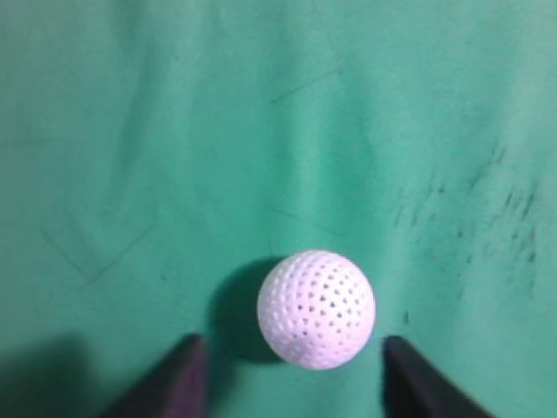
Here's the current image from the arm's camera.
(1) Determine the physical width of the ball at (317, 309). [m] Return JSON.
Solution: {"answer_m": 0.040}
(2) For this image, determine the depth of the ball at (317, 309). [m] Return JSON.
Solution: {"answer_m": 0.155}
